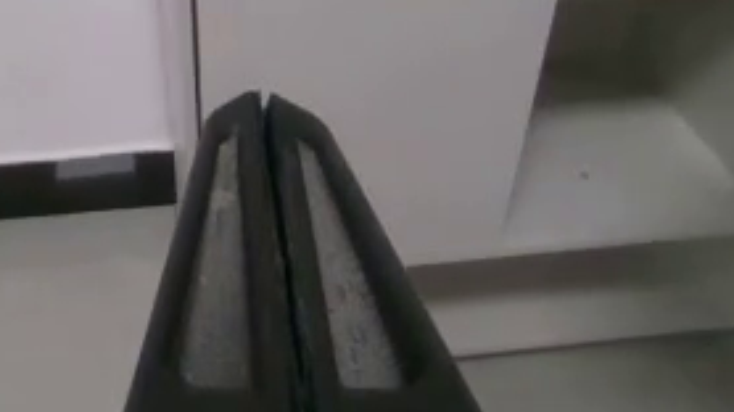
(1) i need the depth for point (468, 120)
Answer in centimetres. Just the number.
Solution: 47.0
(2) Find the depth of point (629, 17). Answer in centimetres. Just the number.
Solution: 67.2
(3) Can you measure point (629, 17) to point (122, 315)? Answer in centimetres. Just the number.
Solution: 42.8
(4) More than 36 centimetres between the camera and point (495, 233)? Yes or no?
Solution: Yes
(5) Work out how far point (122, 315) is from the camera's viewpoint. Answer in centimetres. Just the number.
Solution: 59.2
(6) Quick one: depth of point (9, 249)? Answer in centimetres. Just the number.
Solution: 61.4
